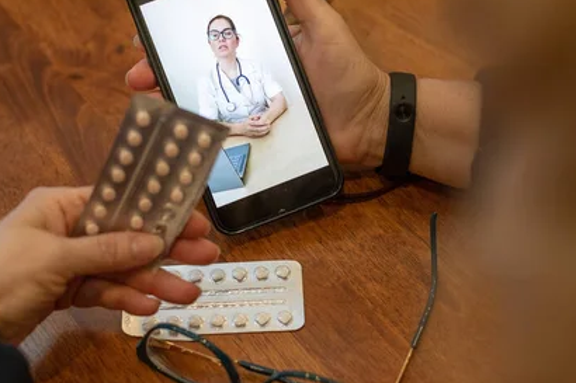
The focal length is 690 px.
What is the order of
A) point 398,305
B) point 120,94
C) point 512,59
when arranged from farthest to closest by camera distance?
point 120,94 → point 398,305 → point 512,59

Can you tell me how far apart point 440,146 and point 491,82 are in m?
0.21

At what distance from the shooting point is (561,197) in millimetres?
258

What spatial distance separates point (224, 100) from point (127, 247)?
15cm

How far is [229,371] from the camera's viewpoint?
41cm

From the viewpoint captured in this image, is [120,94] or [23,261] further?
[120,94]

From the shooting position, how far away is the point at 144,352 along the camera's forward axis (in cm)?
43

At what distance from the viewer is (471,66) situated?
1.36 ft

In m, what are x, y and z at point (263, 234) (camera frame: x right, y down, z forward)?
(-0.02, 0.03, 0.48)

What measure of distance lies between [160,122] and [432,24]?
296 mm

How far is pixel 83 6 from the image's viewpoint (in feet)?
1.89

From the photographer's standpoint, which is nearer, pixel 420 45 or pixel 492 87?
pixel 492 87

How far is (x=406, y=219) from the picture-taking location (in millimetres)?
487

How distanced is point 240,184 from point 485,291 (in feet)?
0.58

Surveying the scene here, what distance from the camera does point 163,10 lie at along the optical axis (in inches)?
19.2

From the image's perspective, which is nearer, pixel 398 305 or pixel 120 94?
pixel 398 305

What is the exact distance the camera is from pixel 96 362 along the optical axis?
44 cm

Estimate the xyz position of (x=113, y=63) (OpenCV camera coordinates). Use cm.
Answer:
(-14, -10, 55)

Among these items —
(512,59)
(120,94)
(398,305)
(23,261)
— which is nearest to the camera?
(512,59)

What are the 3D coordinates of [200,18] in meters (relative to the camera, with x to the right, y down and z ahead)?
(-0.06, -0.12, 0.49)

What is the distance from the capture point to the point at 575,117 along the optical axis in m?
0.24

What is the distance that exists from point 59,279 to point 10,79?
231mm

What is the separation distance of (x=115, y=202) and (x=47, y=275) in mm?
54
